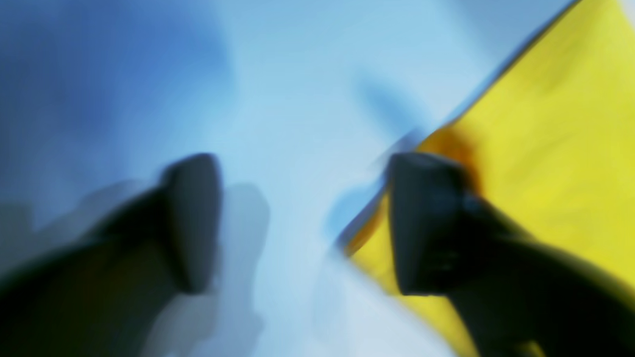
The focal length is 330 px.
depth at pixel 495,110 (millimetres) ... 257
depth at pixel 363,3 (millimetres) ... 238
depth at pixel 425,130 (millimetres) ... 240
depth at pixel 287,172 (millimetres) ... 214
